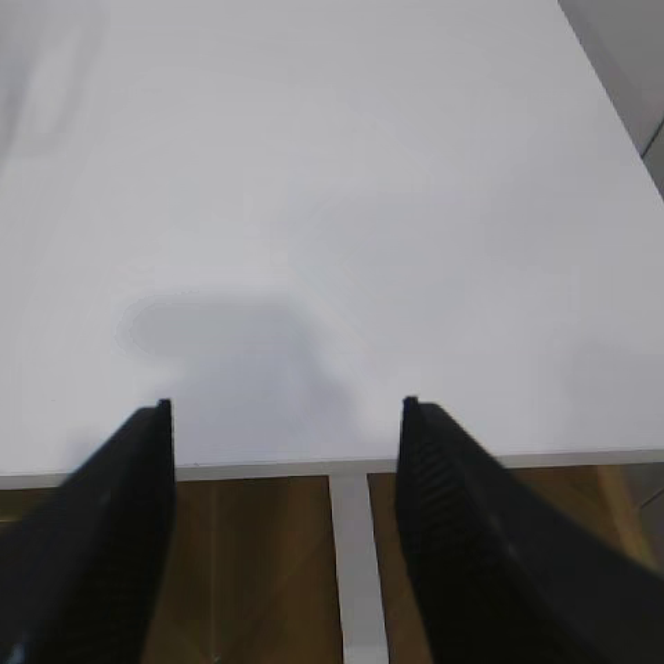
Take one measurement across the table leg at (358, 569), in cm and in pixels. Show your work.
True size ≈ 6.4 cm
Opposite edges: (336, 571), (376, 568)
Apparent size = √((376 - 336)² + (571 - 568)²) = 40 px
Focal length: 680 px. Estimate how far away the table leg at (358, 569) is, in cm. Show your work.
Depth = focal length × true size / apparent size = 680 × 6.4 / 40 = 108.8 cm
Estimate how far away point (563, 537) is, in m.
0.078
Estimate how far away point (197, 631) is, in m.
1.017
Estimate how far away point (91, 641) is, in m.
0.076
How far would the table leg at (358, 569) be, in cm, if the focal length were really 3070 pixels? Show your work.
Depth = focal length × true size / apparent size = 3070 × 6.4 / 40 = 491.2 cm
